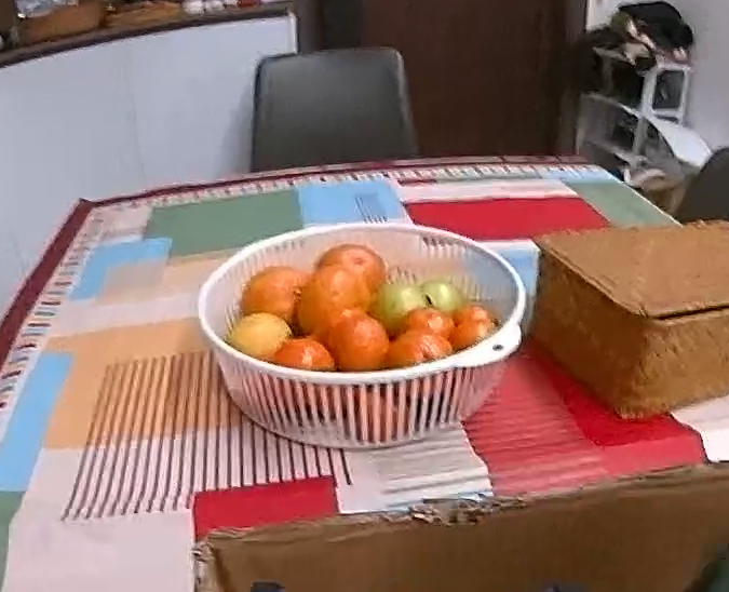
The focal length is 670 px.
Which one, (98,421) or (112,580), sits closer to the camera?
(112,580)

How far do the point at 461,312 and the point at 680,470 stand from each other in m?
0.340

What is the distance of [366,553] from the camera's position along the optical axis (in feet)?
0.694

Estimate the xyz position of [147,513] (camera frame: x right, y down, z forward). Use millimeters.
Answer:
(-149, 141, 415)

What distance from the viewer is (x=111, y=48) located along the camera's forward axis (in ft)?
5.451

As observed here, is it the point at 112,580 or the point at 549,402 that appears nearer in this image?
the point at 112,580

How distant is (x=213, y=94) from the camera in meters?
1.769

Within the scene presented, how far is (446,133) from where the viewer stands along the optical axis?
95.21 inches

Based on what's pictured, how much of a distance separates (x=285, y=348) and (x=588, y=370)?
0.246m

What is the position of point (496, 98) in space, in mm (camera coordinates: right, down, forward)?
(472, -749, 2379)

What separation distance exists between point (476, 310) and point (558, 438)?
134 mm

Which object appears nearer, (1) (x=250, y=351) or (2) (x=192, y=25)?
(1) (x=250, y=351)

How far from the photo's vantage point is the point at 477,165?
1077 mm

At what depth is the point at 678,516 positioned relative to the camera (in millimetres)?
225

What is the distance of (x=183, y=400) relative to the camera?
0.530 meters

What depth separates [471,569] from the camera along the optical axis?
0.223 metres

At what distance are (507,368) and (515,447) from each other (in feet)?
0.335

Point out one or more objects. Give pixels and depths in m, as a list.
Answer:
- patterned table (100, 389): 0.552 m
- wicker box (684, 313): 0.452 m
- open cardboard box (489, 562): 0.222 m
